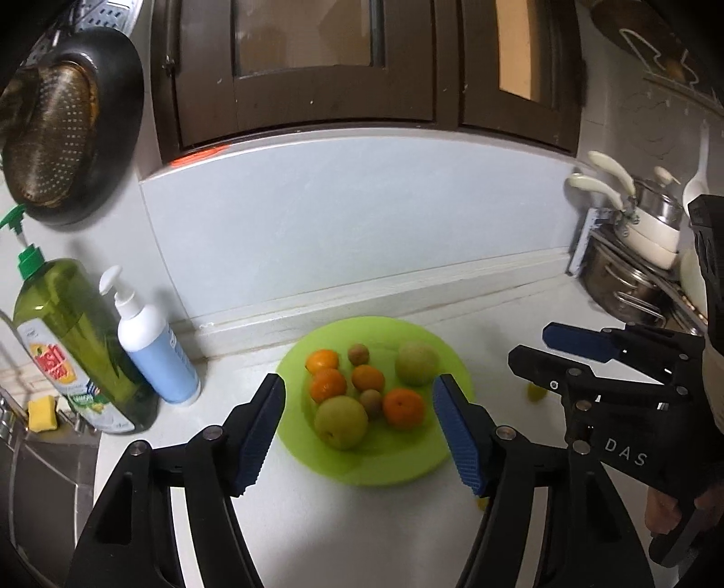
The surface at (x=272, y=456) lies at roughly 24.0cm from the camera.
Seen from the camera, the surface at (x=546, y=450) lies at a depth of 6.2cm.
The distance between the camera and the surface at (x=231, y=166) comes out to 22.6cm.
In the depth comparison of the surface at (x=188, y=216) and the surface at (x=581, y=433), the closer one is the surface at (x=581, y=433).
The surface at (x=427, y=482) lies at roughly 21.7cm from the camera.
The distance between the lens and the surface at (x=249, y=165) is 23.2cm.
